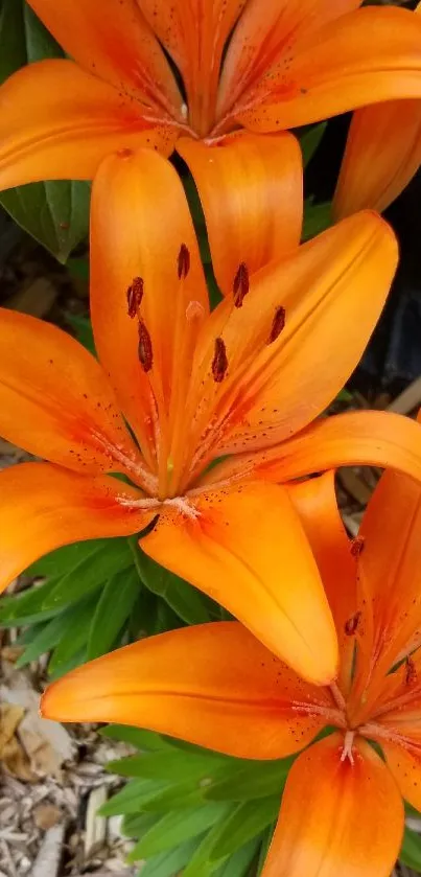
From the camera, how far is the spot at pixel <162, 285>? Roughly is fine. It's 0.39 meters away.
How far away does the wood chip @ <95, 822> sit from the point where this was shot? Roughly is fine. The wood chip @ <95, 822> sits about 0.51 meters away.
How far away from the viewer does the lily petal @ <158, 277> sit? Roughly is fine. The lily petal @ <158, 277> sits about 0.39 meters away.
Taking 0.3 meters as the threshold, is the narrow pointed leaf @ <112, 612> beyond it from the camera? yes
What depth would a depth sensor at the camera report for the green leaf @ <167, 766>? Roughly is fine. 0.42 meters from the camera.
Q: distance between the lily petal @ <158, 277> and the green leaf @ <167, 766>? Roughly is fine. I get 0.14 meters.
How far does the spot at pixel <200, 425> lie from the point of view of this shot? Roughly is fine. That's 0.40 meters.
